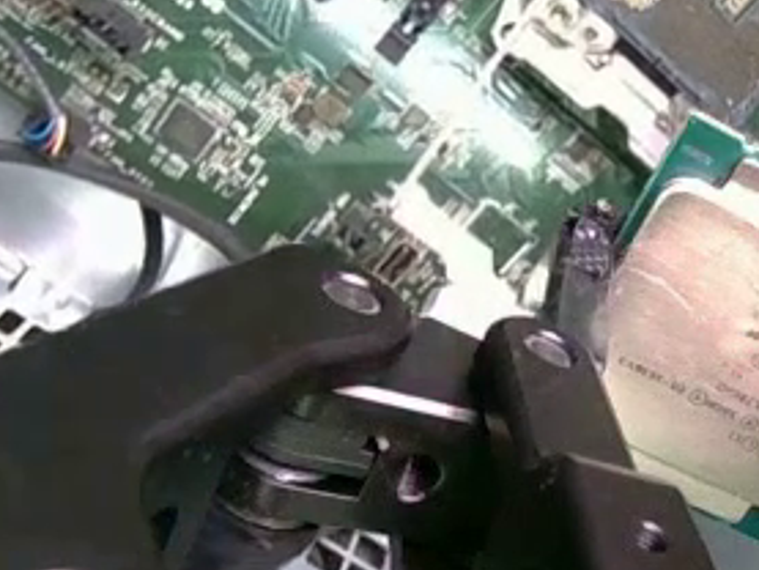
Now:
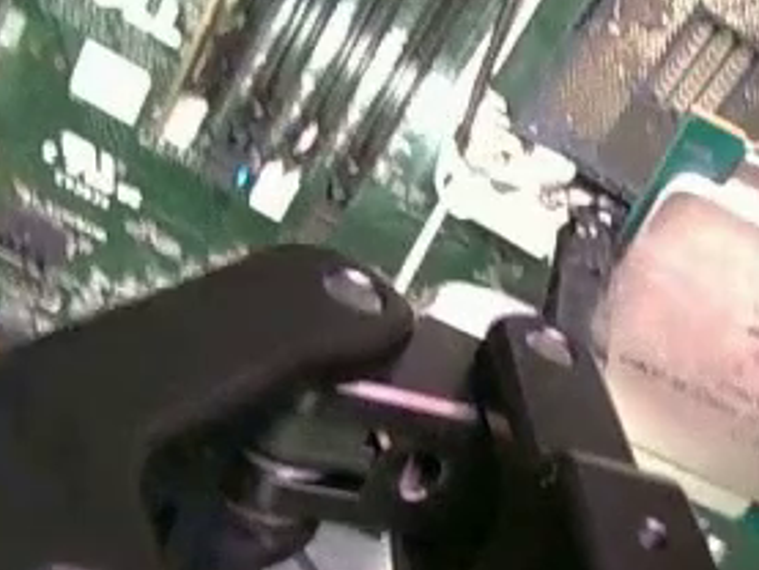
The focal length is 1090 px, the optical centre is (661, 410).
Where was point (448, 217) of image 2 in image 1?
[501, 66]
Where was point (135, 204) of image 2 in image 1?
[217, 9]
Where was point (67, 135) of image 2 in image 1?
out of view
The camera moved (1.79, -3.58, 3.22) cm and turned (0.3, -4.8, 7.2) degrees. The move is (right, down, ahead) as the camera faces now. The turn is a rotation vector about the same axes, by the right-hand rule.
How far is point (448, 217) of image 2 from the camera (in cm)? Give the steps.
Same point in image 1: (501, 66)
Lens distortion: small
Without the rotation = (501, 66) rotated by (-0.3, 4.8, -7.2) degrees = (552, 93)
Parallax in y = 93 − 217 = -124 px
Pixels from centre = 93 − 410 = -317 px
Depth = (focal length × move down − pixels from centre × move ahead) ÷ parallax = (1090 × (-3.58) − (-317) × 3.22) ÷ (-124) = (-3902.2 − (-1020.74)) ÷ (-124) = -2881.46 ÷ (-124) = 23.2 cm
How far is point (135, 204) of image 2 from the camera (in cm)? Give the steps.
Same point in image 1: (217, 9)
Lens distortion: small
Without the rotation = (217, 9) rotated by (-0.3, 4.8, -7.2) degrees = (276, 79)
Parallax in x = 276 − 135 = 141 px
Pixels from centre = 276 − 661 = -385 px
Depth = (focal length × move right − pixels from centre × move ahead) ÷ parallax = (1090 × 1.79 − (-385) × 3.22) ÷ 141 = (1951.1 − (-1239.7)) ÷ 141 = 3190.8 ÷ 141 = 22.6 cm
